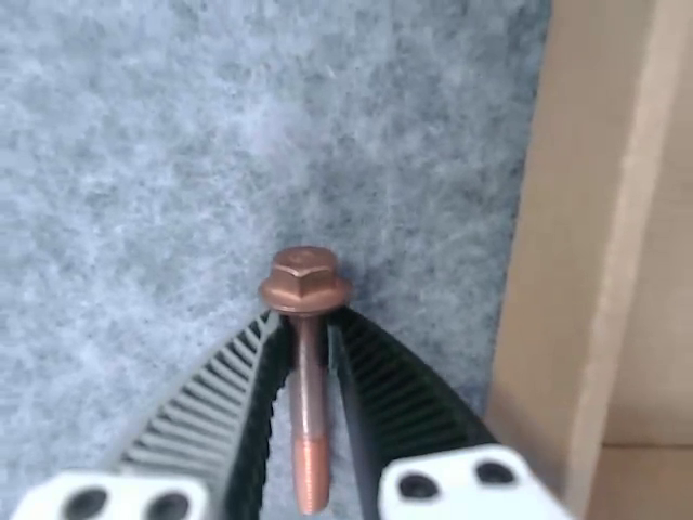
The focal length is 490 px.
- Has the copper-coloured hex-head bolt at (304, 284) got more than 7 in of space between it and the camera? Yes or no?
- no
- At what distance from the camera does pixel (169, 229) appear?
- That's 4.5 in.
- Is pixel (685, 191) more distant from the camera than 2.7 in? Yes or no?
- yes
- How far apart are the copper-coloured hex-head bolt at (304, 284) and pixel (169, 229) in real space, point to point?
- I'd say 1.4 in.
